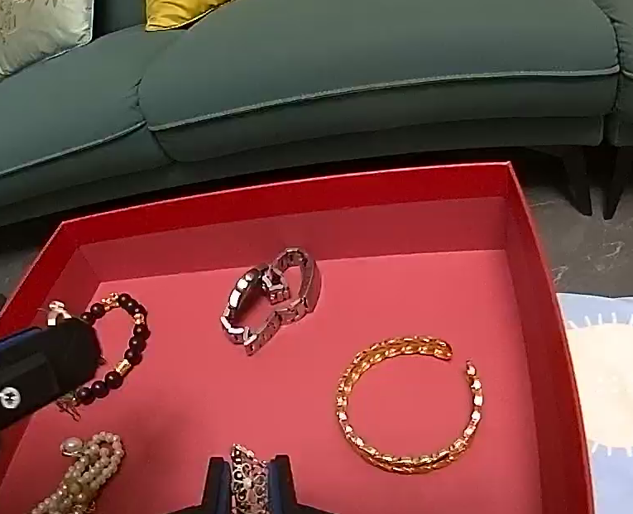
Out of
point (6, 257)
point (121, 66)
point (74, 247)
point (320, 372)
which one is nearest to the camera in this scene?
point (320, 372)

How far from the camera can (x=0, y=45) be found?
103.0 cm

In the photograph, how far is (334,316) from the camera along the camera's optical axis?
0.766 feet

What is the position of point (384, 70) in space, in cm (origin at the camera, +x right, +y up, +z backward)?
(9.4, 24.8, -64.2)

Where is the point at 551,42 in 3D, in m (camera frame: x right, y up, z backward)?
(0.318, 0.294, -0.590)

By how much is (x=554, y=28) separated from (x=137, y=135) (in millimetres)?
638

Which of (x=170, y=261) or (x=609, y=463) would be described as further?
(x=170, y=261)

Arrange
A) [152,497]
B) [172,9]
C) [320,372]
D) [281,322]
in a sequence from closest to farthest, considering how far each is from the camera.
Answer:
[152,497], [320,372], [281,322], [172,9]

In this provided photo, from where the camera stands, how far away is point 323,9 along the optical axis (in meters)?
0.72

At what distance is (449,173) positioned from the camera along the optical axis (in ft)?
0.73

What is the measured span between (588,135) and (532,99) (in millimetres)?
147

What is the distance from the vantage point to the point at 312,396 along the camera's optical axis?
20.3cm

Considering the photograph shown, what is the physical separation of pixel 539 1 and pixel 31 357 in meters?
0.76

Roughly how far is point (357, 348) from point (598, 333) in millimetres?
107

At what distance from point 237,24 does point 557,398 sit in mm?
778

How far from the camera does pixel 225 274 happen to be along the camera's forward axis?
0.27 meters

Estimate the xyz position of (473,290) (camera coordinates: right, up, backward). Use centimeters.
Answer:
(7.2, -1.3, -22.6)

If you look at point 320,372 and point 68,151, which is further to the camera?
point 68,151

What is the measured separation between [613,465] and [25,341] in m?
0.19

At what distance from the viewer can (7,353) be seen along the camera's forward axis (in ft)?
0.34

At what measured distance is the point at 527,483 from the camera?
0.502 ft

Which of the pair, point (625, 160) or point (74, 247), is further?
point (625, 160)

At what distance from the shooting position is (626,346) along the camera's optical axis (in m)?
0.18
